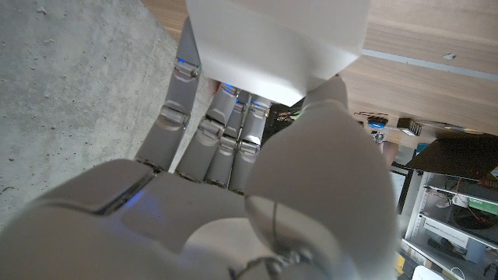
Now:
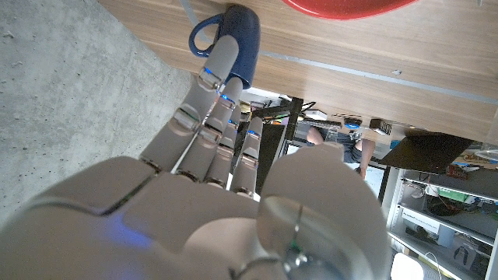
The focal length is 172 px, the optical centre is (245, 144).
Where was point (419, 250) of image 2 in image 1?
[443, 265]
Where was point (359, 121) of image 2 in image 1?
[385, 121]
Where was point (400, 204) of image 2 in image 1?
[422, 214]
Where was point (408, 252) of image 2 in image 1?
[430, 265]
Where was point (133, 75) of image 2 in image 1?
[155, 63]
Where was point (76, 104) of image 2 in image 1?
[101, 88]
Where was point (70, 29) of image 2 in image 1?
[99, 10]
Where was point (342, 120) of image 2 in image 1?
[366, 119]
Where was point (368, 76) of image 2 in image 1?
[411, 63]
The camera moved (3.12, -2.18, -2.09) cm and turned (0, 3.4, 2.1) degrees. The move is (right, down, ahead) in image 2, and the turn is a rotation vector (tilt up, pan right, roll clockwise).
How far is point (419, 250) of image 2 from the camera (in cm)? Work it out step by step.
In image 1: (443, 265)
Lens distortion: small, but non-square pixels can throw off triangulation
Depth ≈ 170.3 cm
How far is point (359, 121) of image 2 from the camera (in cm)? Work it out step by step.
In image 1: (385, 121)
Lens distortion: small
Without the rotation = (385, 121) rotated by (0, -3.4, -2.1) degrees = (368, 117)
Shift in x = 368 - 359 = 9 px, too small to triangulate
Depth ≈ 87.7 cm
